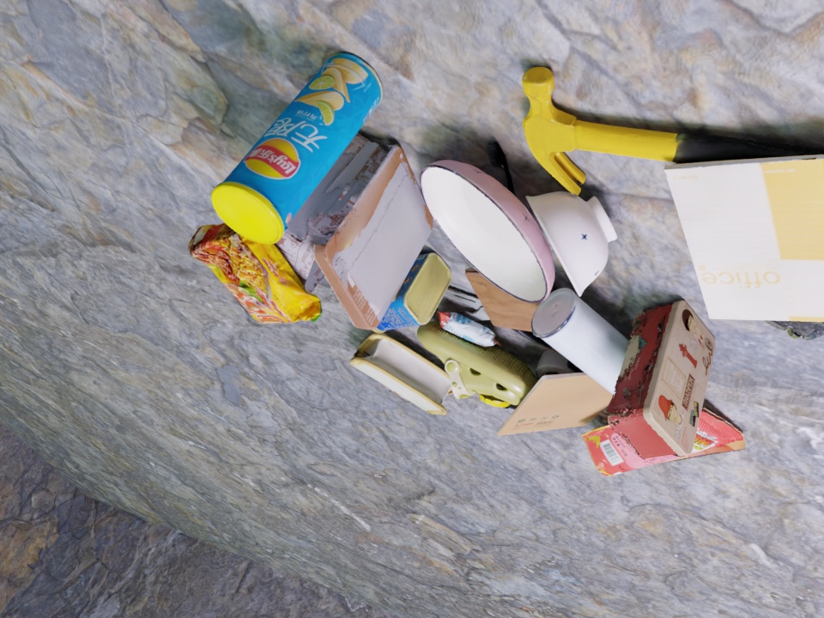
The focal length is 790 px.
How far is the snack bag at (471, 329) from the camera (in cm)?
106.5
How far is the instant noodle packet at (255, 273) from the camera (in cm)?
81.5
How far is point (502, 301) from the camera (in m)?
0.966
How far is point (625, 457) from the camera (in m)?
1.060
